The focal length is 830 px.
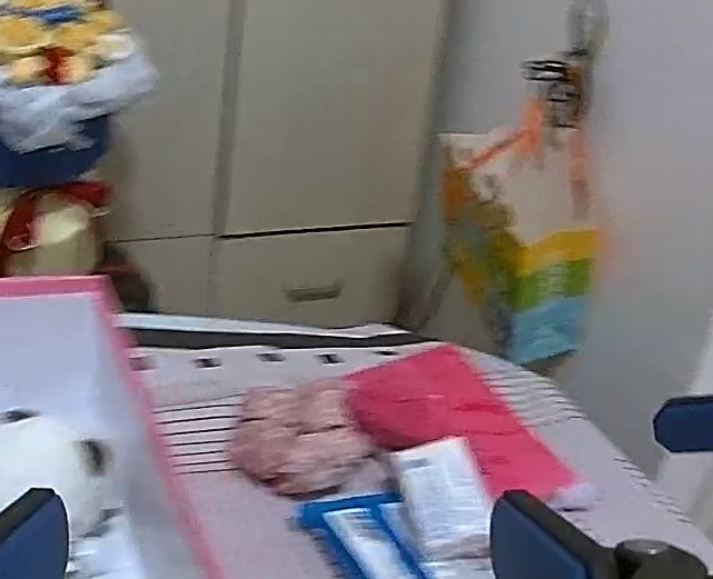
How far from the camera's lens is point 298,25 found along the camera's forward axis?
1179 mm

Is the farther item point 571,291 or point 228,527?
point 571,291

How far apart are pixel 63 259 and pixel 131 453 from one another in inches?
23.54

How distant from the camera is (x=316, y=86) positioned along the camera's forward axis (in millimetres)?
1236

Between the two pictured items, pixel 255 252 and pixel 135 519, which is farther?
pixel 255 252

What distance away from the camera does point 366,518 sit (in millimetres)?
461

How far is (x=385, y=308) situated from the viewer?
149.1cm

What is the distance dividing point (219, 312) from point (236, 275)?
6.9 cm

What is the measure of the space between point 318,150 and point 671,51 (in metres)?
0.589

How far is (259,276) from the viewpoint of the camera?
133.6 cm

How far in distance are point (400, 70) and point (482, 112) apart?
0.486 feet

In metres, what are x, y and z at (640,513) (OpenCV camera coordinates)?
(0.200, 0.154, 0.542)

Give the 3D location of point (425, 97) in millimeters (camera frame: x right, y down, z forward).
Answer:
(116, -314, 1335)

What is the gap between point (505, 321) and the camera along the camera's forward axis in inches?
40.57

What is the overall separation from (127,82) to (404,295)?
0.762 meters

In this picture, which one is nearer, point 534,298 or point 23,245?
point 23,245

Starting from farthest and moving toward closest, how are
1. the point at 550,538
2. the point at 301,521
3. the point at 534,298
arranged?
the point at 534,298, the point at 301,521, the point at 550,538

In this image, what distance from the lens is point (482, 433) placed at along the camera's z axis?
52.7 cm

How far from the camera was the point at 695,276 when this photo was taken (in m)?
0.865

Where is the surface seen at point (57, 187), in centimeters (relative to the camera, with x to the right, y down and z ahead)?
(-34.1, -12.0, 90.5)

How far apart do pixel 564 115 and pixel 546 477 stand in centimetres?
64.1

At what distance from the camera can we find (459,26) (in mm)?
1301

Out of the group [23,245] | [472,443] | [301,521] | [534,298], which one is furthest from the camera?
[534,298]
